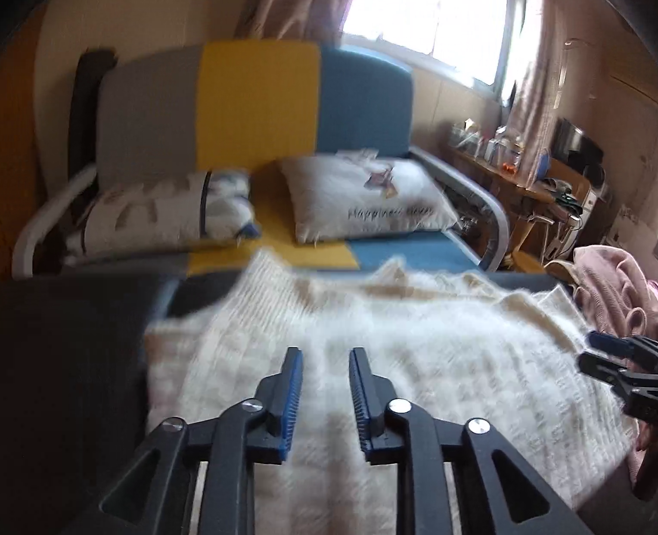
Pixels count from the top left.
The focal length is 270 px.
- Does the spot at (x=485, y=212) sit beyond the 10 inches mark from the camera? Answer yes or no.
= Yes.
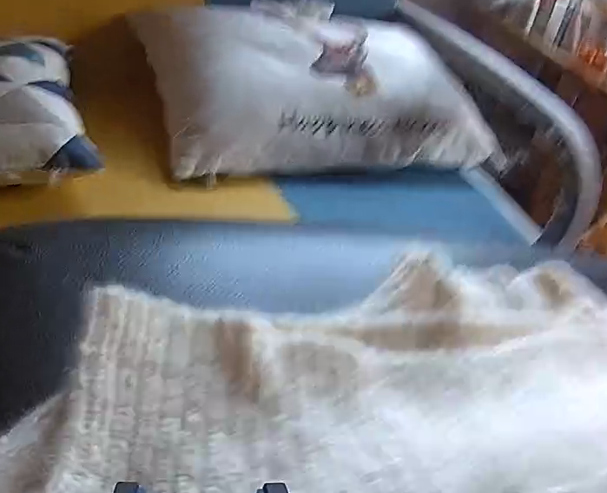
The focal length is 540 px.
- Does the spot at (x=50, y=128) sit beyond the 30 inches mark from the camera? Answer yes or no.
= No.
